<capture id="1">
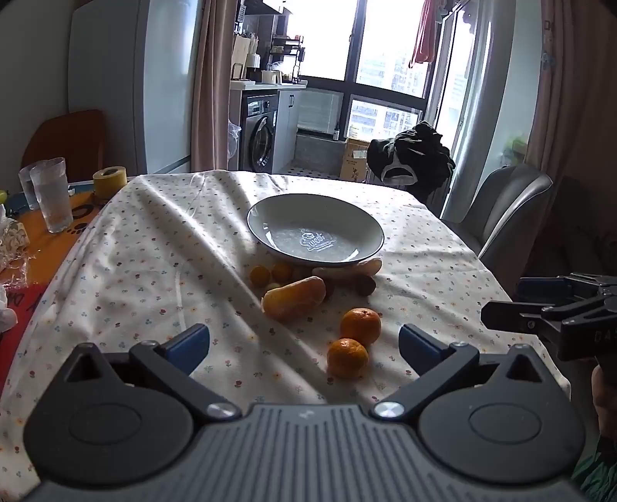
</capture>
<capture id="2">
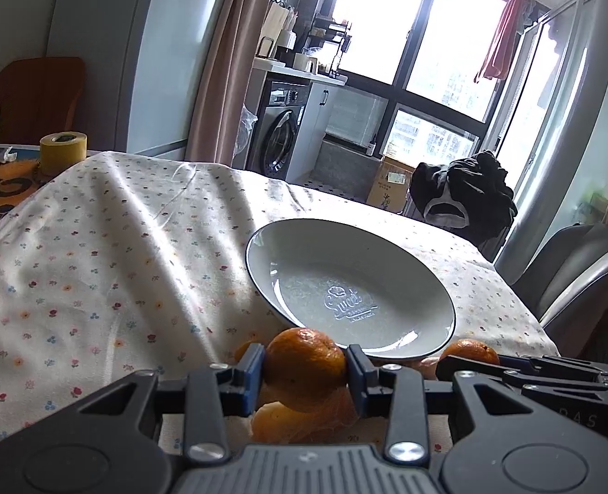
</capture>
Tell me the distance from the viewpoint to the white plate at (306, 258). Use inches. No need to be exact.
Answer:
14 in
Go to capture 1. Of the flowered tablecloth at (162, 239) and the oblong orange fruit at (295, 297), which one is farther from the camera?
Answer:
the flowered tablecloth
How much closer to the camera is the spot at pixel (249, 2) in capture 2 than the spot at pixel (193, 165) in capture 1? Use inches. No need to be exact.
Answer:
10 in
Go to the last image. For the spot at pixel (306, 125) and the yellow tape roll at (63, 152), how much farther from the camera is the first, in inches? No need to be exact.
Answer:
74 in
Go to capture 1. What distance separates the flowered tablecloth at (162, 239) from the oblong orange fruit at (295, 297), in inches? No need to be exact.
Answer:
9 in
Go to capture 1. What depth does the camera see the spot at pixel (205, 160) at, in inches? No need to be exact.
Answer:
51 in
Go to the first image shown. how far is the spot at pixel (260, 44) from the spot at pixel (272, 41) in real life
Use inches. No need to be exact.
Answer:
5 in
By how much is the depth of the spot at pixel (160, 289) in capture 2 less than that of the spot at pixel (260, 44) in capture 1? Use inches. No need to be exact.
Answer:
80 in
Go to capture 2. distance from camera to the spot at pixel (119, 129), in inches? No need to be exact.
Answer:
34 in
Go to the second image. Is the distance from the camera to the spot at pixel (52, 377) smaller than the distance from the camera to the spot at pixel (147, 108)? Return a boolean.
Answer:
true
